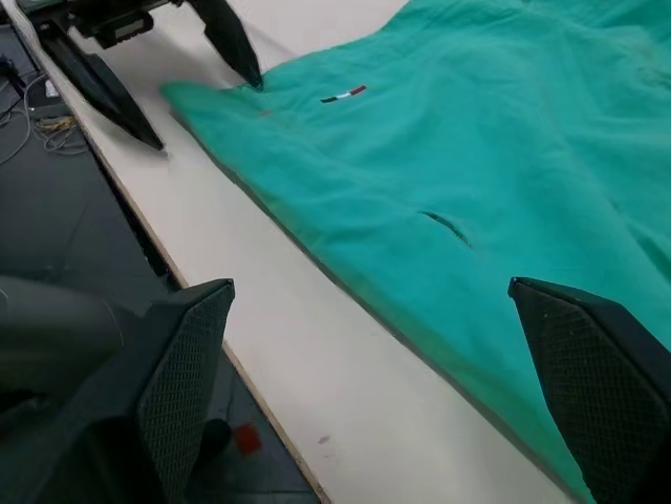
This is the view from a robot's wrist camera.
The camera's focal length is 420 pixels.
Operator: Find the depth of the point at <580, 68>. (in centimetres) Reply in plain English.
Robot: About 26.3 centimeters from the camera.
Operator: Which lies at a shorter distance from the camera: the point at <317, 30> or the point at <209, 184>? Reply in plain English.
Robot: The point at <209, 184>, I think.
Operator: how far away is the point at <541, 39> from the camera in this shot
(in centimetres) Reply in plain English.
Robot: It's 28.4 centimeters away.
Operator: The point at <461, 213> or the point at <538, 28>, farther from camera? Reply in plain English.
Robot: Farther: the point at <538, 28>
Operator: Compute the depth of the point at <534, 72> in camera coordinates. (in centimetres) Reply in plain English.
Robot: It's 25.9 centimeters away.
